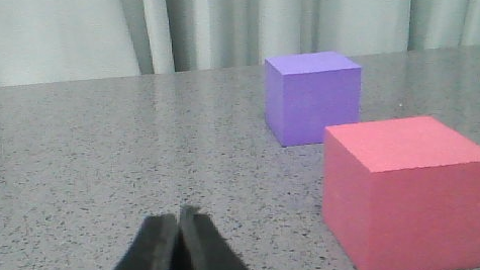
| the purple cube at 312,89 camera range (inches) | 15 |
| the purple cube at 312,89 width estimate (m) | 0.08 |
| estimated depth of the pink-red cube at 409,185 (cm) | 22 |
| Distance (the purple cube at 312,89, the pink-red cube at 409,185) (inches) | 7 |
